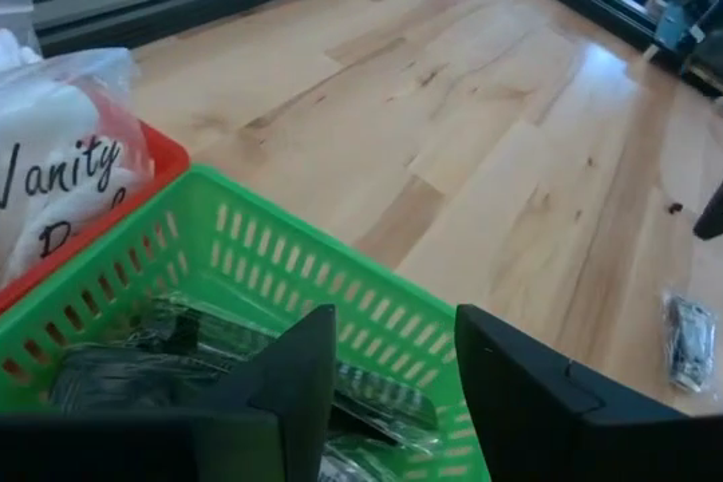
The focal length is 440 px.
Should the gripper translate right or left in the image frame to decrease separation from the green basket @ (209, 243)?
Left.
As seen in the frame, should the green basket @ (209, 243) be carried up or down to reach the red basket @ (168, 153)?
Up.
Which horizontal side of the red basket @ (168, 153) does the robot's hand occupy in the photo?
Right.
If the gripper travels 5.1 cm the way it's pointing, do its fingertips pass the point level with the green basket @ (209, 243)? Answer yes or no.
No.
